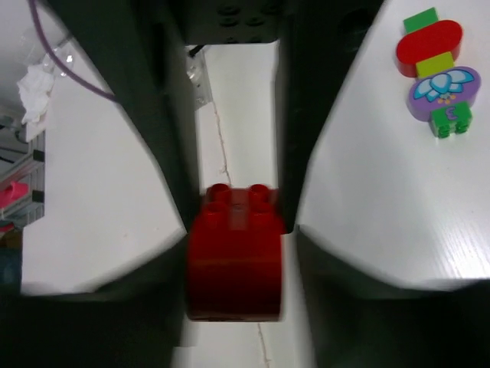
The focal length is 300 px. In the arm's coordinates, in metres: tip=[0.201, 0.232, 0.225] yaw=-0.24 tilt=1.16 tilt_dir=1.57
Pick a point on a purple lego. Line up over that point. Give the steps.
Purple lego: at (456, 84)
Where the gripper would land: (244, 231)
Offset right in the picture ≈ 0.129 m
Offset up in the picture ≈ 0.155 m
Picture right, in the arm's axes = (cos(yaw), sin(yaw)) = (cos(-0.24), sin(-0.24)) = (0.971, -0.238)
Picture up, in the arm's axes = (-sin(yaw), cos(yaw)) = (0.238, 0.971)
Move = offset right × picture right + offset up × picture up = 0.129 × (0.971, -0.238) + 0.155 × (0.238, 0.971) = (0.162, 0.120) m
Goal = tip + move = (0.201, 0.232) + (0.162, 0.120) = (0.363, 0.352) m
Distance to move = √(0.162² + 0.120²) = 0.202 m
Lined up already (within 0.02 m)? 0.202 ≥ 0.02, so no
